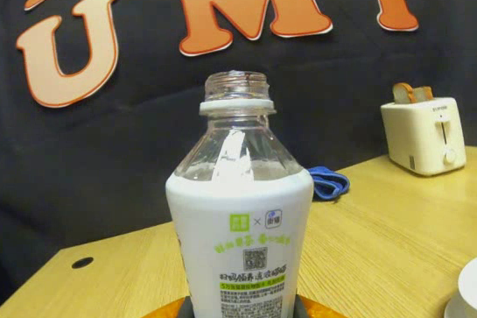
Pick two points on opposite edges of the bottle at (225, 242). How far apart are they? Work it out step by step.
Real size ≈ 4.7 cm
Edges: (181, 252), (305, 227)
Size in pixels = sqrt((305 - 181)^2 + (252 - 227)^2) = 126 px
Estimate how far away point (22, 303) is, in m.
0.323
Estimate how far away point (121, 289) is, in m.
0.349
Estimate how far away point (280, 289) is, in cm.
10.0
